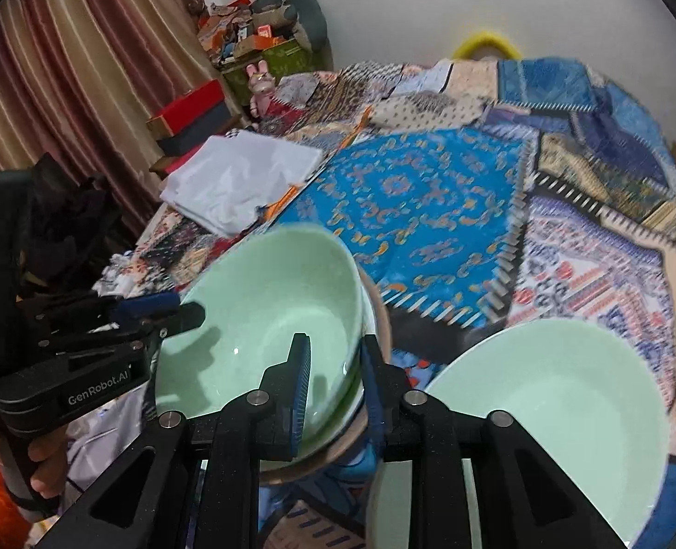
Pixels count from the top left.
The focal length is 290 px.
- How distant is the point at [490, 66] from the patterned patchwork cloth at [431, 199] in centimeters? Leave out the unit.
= 65.3
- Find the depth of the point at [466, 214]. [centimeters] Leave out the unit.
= 23.3
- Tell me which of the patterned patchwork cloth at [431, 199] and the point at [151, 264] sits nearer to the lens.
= patterned patchwork cloth at [431, 199]
